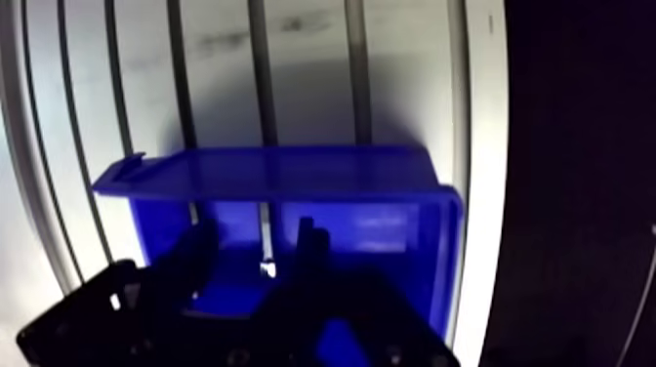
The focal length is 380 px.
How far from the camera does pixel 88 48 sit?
198mm

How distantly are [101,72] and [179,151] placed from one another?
0.082 m

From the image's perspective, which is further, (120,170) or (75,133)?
(75,133)

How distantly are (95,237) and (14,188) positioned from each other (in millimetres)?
99

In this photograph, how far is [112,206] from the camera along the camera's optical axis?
0.776 ft

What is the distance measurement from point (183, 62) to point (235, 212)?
94 millimetres

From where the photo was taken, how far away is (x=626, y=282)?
0.916m

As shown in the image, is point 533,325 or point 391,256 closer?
point 391,256

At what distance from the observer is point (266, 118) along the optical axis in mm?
199

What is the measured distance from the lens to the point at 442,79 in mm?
172

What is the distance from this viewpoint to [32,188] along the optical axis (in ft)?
0.811

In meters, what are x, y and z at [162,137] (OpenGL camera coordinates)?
(-0.098, 0.034, -0.210)

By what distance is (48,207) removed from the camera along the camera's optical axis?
0.835 ft

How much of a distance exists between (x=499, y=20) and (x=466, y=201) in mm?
98

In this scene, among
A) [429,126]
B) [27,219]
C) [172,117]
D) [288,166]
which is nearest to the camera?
[288,166]

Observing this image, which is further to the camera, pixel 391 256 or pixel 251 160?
pixel 391 256

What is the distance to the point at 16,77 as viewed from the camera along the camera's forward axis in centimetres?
21.8

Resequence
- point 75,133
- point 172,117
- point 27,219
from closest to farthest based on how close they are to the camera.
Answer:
point 172,117 < point 75,133 < point 27,219

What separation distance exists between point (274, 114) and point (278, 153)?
2.9 cm

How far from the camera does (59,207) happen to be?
257 mm

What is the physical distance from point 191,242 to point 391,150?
0.332ft

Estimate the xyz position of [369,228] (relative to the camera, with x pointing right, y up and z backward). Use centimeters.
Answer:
(2.5, -1.9, -20.4)

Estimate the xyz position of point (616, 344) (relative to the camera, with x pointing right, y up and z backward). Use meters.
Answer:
(1.087, -0.560, -0.992)
